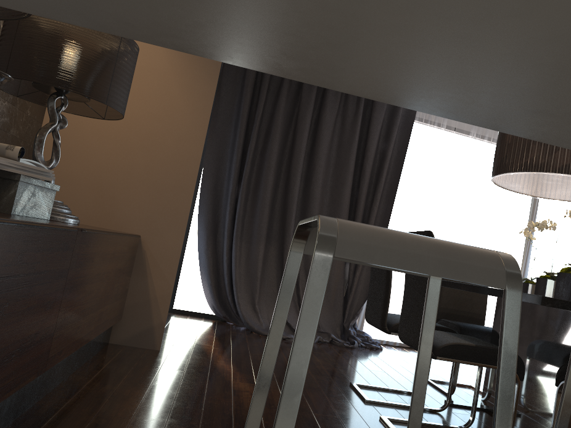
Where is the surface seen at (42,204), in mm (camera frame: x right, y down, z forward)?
(-1014, -40, 2396)

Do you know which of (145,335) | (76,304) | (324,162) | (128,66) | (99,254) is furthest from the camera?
(324,162)

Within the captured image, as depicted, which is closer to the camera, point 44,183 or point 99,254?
point 44,183

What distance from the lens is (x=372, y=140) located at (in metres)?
5.46

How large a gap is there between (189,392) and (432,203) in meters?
3.88

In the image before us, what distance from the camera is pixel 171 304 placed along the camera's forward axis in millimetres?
5301

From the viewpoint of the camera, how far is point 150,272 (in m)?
3.53

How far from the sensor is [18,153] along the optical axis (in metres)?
2.24

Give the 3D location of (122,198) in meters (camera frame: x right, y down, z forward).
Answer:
(-1.02, -0.10, 3.54)

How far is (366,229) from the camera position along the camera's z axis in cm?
85

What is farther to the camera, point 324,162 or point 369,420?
point 324,162

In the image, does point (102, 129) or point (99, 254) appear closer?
point (99, 254)

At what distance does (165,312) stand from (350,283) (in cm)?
240

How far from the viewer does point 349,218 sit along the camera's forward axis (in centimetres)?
559

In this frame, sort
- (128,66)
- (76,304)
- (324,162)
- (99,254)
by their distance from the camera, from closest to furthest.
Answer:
(76,304)
(99,254)
(128,66)
(324,162)

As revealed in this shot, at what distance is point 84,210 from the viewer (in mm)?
3510

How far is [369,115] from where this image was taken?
5.59 m

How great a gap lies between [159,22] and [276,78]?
192 inches

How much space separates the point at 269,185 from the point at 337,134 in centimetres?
92

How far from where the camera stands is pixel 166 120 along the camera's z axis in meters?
3.59

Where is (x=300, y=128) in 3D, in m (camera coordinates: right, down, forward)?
(0.15, -0.83, 5.28)

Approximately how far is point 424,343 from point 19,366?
4.23 feet

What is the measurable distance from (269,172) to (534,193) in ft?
8.37
